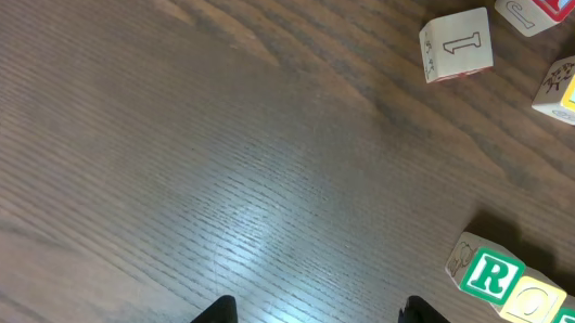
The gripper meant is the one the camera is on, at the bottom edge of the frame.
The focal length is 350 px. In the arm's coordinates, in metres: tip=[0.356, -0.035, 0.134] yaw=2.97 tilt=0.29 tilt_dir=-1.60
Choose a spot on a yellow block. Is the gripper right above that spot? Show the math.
Yellow block: pixel (536, 299)
Where the gripper would land: (324, 207)
Offset right in the picture ≈ 0.127 m
Offset up in the picture ≈ -0.046 m
Picture right, in the arm's axes = (cos(yaw), sin(yaw)) = (cos(2.97), sin(2.97)) = (-0.985, 0.171)
Picture up, in the arm's axes = (-sin(yaw), cos(yaw)) = (-0.171, -0.985)
Move = offset right * picture right + offset up * picture up = 0.127 * (-0.985, 0.171) + (-0.046) * (-0.171, -0.985) = (-0.117, 0.067) m
Target = tip + move = (0.356, -0.035) + (-0.117, 0.067) = (0.239, 0.032) m
Distance to move = sqrt((-0.117)^2 + 0.067^2) = 0.135 m
Lined up (within 0.02 m)? 0.135 >= 0.02, so no
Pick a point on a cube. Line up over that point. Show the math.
Cube: pixel (485, 269)
Where the gripper would land: (324, 207)
Offset right in the picture ≈ 0.095 m
Offset up in the picture ≈ -0.028 m
Picture right, in the arm's axes = (cos(yaw), sin(yaw)) = (cos(2.97), sin(2.97)) = (-0.985, 0.171)
Picture up, in the arm's axes = (-sin(yaw), cos(yaw)) = (-0.171, -0.985)
Move = offset right * picture right + offset up * picture up = 0.095 * (-0.985, 0.171) + (-0.028) * (-0.171, -0.985) = (-0.089, 0.044) m
Target = tip + move = (0.356, -0.035) + (-0.089, 0.044) = (0.267, 0.009) m
Distance to move = sqrt((-0.089)^2 + 0.044^2) = 0.099 m
Lined up already (within 0.02 m)? 0.099 >= 0.02, so no
